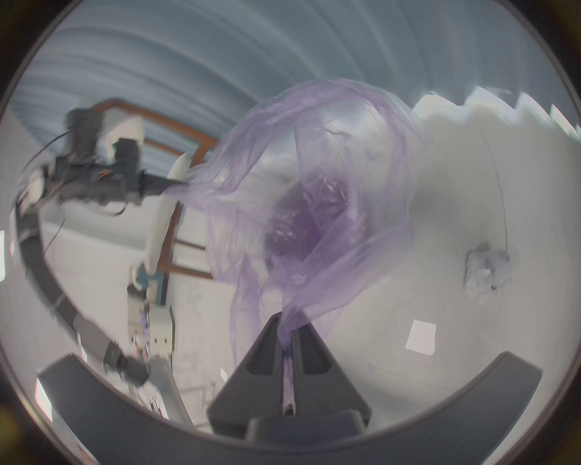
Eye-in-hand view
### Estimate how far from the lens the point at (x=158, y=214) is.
Roughly 30.4cm.

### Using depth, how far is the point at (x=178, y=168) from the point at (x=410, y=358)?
Looks like 72.9cm.

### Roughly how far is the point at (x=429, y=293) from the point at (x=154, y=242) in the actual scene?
It comes to 64.9cm.

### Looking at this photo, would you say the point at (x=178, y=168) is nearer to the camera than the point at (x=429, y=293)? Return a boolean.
false

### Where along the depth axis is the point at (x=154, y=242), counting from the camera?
Depth: 30.7cm.

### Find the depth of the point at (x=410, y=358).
It's 24.4cm away.

